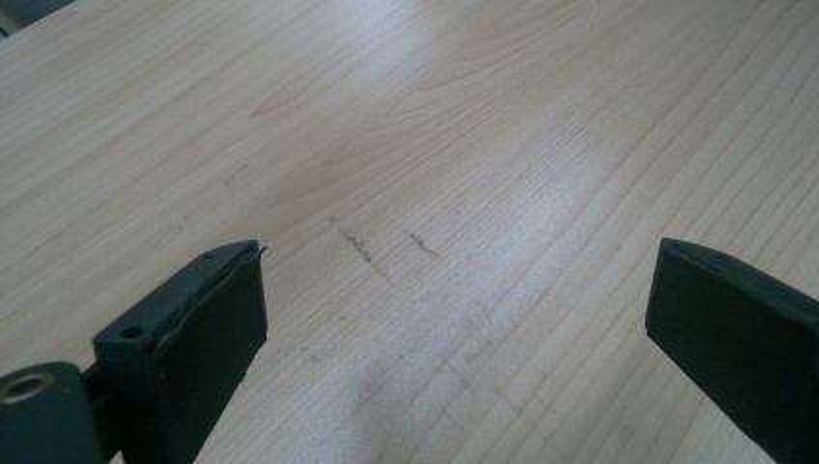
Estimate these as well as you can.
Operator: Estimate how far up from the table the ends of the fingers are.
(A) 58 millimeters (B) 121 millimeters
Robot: (A) 58 millimeters
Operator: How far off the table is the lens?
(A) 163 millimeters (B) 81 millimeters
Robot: (A) 163 millimeters
